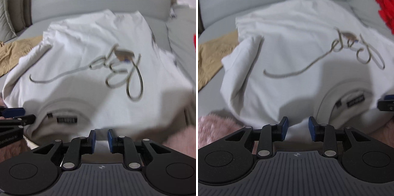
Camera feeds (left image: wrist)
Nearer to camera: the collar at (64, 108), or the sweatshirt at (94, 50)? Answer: the collar
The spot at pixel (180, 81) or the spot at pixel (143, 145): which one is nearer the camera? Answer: the spot at pixel (143, 145)
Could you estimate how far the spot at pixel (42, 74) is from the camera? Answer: 242 mm
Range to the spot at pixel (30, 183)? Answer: 35 mm
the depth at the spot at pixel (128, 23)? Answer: 339 mm
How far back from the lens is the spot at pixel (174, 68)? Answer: 170 mm
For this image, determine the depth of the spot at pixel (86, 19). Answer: 387 mm
